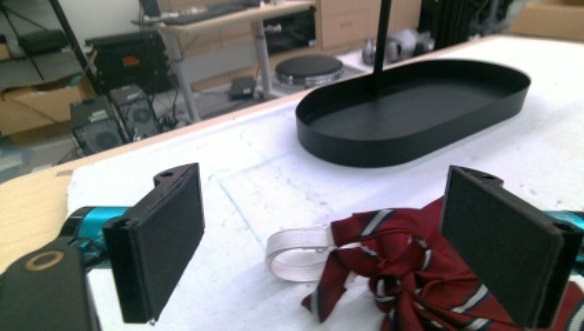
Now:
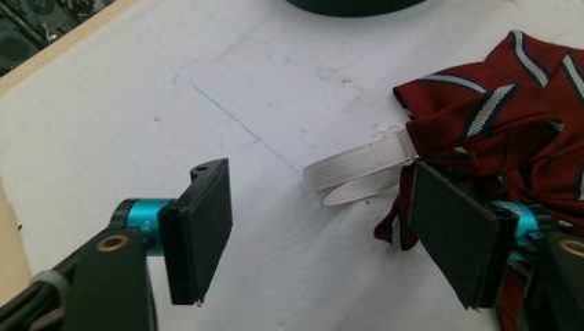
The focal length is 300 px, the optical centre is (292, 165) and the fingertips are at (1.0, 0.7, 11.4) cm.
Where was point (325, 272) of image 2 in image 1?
[260, 327]
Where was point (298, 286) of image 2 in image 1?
out of view
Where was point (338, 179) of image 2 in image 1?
[280, 246]
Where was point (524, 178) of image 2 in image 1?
[418, 287]
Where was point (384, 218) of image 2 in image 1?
[312, 293]
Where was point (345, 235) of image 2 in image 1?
[284, 304]
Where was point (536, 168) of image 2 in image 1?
[430, 284]
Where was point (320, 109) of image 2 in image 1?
[299, 217]
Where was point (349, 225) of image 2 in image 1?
[289, 298]
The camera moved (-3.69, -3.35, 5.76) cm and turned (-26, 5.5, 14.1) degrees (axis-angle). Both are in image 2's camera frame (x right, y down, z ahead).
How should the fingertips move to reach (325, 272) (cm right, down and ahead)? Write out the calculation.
Match in image 1: (260, 327)
Lens distortion: small
Without the rotation = (260, 327) rotated by (26, -5.5, -14.1) degrees = (256, 185)
Parallax in y = 185 - 272 = -87 px
Pixels from centre = 185 - 165 = 20 px
Depth = (focal length * move down - pixels from centre * move ahead) / parallax = (300 * (-3.35) - 20 * 5.76) / (-87) = (-1005 - 115.2) / (-87) = -1120.2 / (-87) = 12.9 cm
Right of the camera = (x - centre x) * depth / focal length = (325 - 292) * 12.9 / 300 = 1.4 cm
Down from the camera = (y - centre y) * depth / focal length = (272 - 165) * 12.9 / 300 = 4.6 cm
From the fingertips = (right, down, depth) - fingertips = (1.4, 4.6, 12.9) - (1.0, 0.7, 11.4) = (0.4, 3.9, 1.5) cm
Between the fingers? no
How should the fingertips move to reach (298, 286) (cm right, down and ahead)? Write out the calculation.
Match in image 1: out of view, so can't triangulate
Depth by eye ≈ 13.0 cm
Right of the camera = (x - centre x) * depth / focal length = (298 - 292) * 13.0 / 300 = 0.3 cm
Down from the camera = (y - centre y) * depth / focal length = (286 - 165) * 13.0 / 300 = 5.2 cm
From the fingertips = (right, down, depth) - fingertips = (0.3, 5.2, 13.0) - (1.0, 0.7, 11.4) = (-0.7, 4.5, 1.6) cm
Between the fingers? no
